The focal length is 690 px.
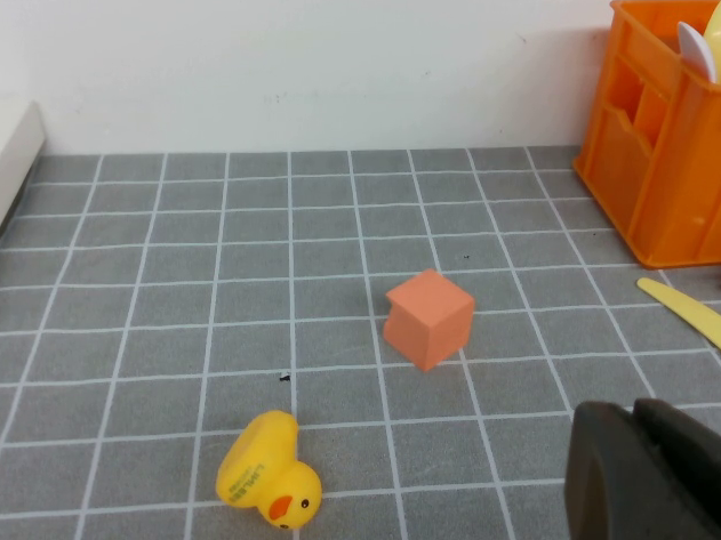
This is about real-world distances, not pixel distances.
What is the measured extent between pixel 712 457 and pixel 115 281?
41.8cm

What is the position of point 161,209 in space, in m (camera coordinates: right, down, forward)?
(-0.149, -0.045, 0.518)

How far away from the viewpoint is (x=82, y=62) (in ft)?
1.729

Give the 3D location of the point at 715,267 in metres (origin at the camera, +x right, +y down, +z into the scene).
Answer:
(0.243, -0.001, 0.478)

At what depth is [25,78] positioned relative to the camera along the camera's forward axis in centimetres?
53.1

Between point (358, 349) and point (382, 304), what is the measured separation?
0.143 feet

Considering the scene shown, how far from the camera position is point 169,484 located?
338 mm

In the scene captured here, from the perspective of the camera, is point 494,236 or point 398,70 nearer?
point 494,236

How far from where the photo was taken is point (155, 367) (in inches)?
15.60

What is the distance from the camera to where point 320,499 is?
32.3 centimetres

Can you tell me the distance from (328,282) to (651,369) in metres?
0.204

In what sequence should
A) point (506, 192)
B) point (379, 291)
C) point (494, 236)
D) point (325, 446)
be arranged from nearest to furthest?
point (325, 446)
point (379, 291)
point (494, 236)
point (506, 192)

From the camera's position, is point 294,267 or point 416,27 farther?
point 416,27

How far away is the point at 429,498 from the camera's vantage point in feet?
1.100

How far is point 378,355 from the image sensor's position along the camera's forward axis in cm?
40.7

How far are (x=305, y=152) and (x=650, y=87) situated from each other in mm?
272

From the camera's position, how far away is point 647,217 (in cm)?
46.6

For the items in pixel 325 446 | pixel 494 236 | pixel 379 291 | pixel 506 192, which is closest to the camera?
pixel 325 446

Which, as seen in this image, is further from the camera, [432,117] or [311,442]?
[432,117]

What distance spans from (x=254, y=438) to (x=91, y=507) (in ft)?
0.288

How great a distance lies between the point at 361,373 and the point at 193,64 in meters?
0.289

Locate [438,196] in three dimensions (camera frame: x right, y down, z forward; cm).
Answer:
(6.1, -5.7, 54.0)

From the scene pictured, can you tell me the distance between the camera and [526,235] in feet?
1.648
